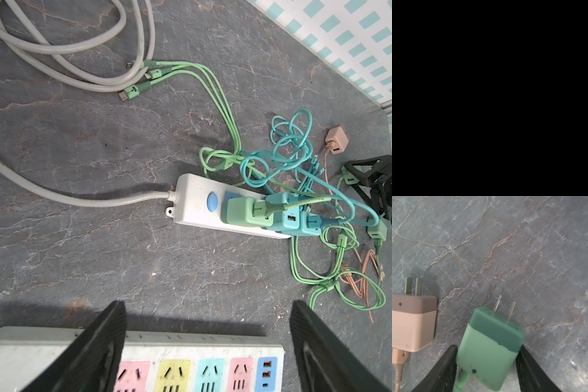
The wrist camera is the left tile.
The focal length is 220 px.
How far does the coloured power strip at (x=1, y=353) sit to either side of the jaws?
13.6 centimetres to the left
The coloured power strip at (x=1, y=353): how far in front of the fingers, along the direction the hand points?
2.5 centimetres
